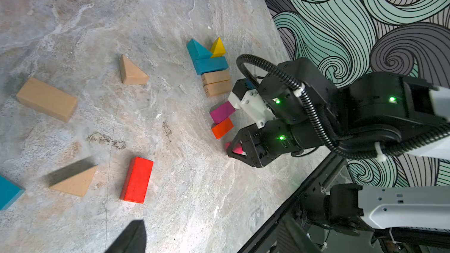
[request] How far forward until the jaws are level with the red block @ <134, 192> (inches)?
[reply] 5.8in
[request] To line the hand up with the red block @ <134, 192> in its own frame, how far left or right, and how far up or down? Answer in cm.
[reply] left 11.0cm and down 13.6cm
